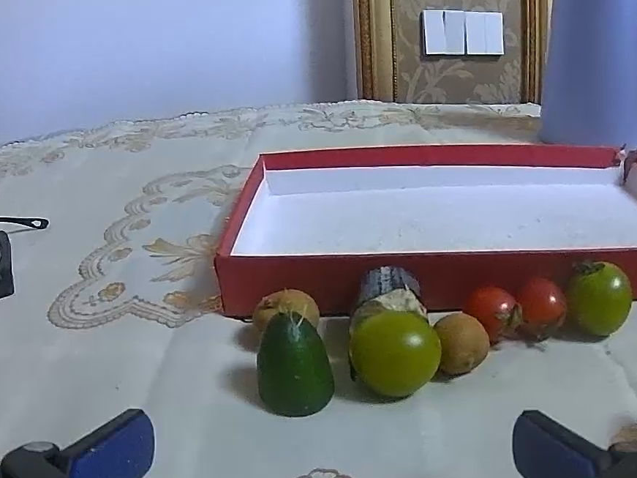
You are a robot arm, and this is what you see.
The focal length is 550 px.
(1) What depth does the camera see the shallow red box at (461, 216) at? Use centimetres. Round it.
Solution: 38
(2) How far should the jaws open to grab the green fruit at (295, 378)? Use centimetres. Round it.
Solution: 3
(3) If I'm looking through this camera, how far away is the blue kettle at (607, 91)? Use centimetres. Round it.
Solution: 49
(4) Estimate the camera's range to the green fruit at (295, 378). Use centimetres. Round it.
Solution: 20
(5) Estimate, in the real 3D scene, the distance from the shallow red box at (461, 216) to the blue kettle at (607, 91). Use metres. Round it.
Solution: 0.27
